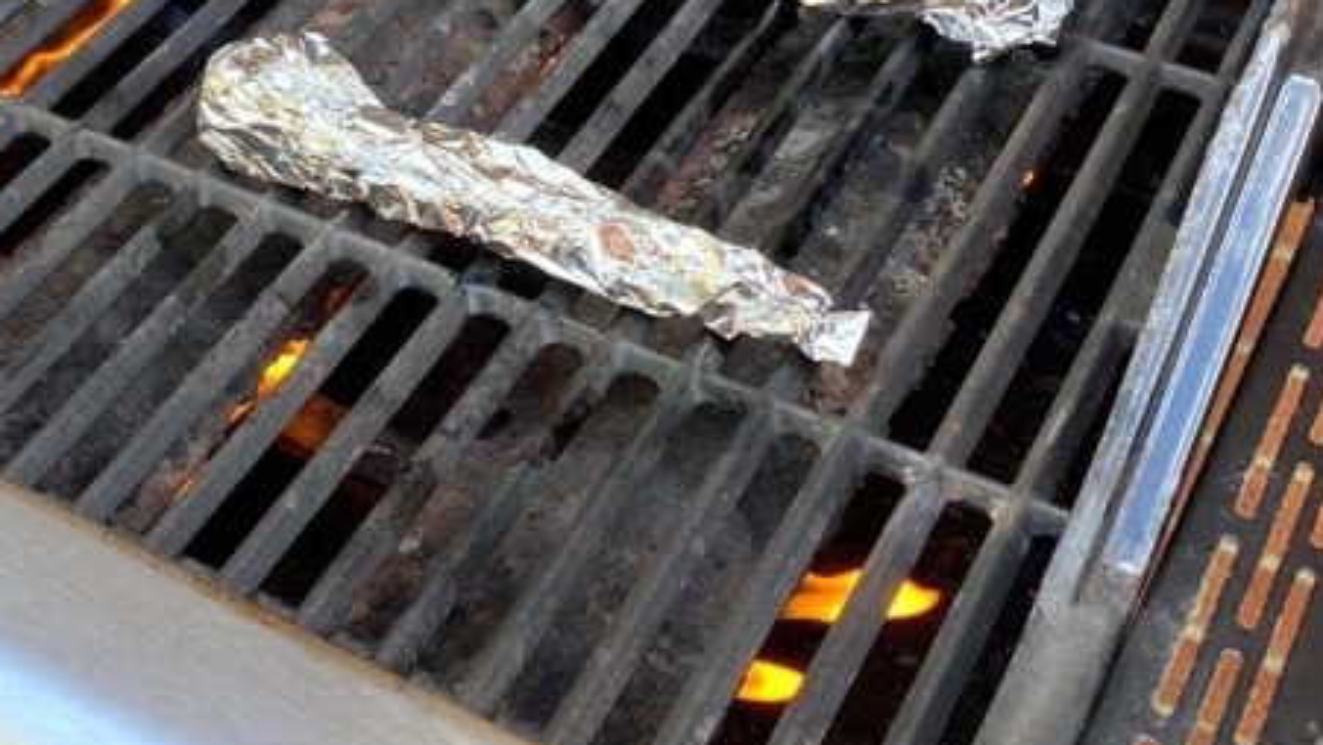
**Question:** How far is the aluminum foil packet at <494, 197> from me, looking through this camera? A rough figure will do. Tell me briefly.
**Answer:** Approximately 0.86 meters.

